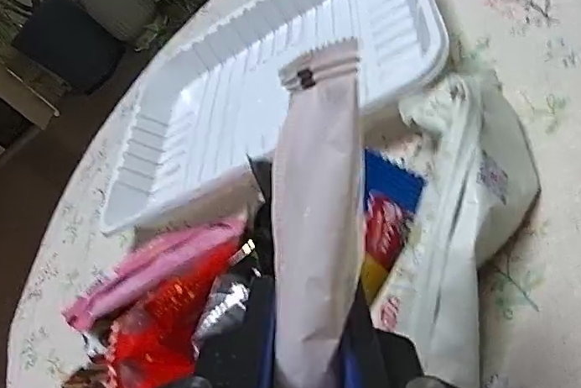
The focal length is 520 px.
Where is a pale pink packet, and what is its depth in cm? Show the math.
Location: (318, 157)
Opposite edges: (275, 294), (353, 295)
Apparent size = √((353 - 275)² + (295 - 294)²) = 78 px
Physical size ≈ 1.4 cm
Distance = focal length × physical size / apparent size = 520 × 1.4 / 78 = 9.3 cm
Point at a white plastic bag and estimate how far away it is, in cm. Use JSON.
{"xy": [480, 191], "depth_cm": 16.5}
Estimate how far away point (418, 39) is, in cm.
29.1
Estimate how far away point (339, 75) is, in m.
0.103
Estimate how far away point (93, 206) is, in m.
0.493
